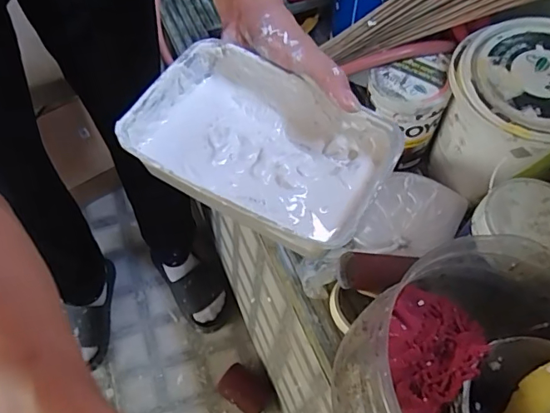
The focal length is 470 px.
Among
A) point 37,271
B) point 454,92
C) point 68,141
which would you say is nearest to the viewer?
point 37,271

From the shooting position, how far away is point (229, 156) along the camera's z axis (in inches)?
13.10

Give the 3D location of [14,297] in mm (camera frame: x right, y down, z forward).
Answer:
(-147, 52, 262)

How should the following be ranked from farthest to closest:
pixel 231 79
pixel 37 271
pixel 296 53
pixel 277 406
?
pixel 277 406 → pixel 231 79 → pixel 296 53 → pixel 37 271

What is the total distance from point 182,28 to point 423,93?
45.0cm

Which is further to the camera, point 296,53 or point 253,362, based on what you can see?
point 253,362

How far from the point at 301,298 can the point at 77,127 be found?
2.880ft

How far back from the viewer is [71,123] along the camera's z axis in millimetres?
1209

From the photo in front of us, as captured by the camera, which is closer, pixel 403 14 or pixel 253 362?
pixel 403 14

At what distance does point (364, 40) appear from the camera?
0.619m

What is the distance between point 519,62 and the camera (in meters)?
0.557

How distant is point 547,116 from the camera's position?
20.62 inches

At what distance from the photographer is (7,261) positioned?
0.901ft

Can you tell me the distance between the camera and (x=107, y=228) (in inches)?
47.23

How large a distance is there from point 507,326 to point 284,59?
431mm

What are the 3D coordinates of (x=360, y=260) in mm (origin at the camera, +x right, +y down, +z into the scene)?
(97, 61, 535)

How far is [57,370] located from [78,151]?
3.549 feet

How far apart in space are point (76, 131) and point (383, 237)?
0.932 meters

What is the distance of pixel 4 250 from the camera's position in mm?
279

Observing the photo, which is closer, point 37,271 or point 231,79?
point 37,271

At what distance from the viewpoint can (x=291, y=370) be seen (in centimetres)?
77.9

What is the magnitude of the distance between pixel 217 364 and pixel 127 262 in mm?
343

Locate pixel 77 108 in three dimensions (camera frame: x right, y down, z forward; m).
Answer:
(-0.512, -0.253, 1.219)
